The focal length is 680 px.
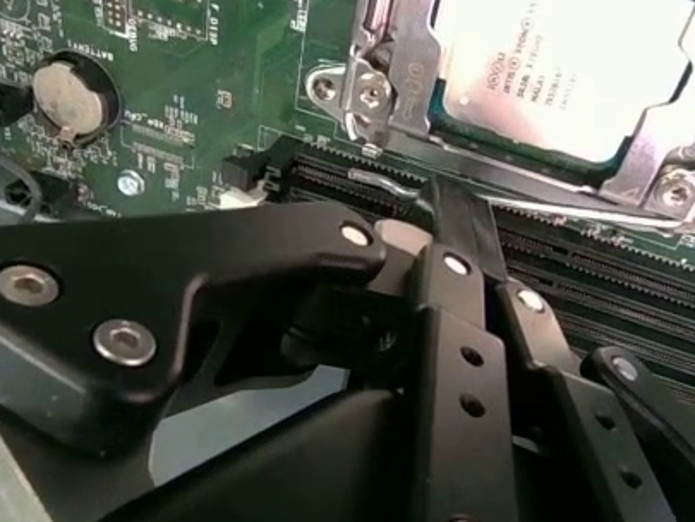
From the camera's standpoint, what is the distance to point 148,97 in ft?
0.592

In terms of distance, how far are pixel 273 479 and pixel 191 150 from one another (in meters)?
0.130

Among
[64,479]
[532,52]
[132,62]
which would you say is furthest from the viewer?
[132,62]

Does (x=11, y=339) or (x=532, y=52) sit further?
(x=532, y=52)

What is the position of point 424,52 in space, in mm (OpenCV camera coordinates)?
(16, -44, 141)

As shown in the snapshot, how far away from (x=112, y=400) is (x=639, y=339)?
0.459 ft

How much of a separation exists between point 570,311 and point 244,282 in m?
0.104

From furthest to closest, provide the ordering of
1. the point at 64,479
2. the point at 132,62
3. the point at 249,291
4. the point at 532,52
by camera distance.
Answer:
the point at 132,62, the point at 532,52, the point at 249,291, the point at 64,479

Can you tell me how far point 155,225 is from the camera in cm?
9.7

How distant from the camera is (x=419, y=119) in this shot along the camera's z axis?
15.0 cm

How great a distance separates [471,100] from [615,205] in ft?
0.137

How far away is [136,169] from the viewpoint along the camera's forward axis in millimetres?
196

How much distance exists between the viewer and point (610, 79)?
131mm

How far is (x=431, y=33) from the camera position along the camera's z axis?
0.138 metres

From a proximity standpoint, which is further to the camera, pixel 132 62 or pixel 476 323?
pixel 132 62

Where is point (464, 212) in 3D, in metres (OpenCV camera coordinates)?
(0.025, -0.011, 0.146)

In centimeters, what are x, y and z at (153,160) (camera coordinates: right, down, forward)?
(-5.3, -2.8, 19.2)

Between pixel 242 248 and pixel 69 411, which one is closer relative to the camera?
pixel 69 411

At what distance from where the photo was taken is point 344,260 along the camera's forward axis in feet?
0.359

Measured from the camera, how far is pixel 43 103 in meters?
0.185

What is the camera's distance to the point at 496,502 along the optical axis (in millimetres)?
71

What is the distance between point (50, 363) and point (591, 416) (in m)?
0.069

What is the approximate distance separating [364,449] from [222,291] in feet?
0.097
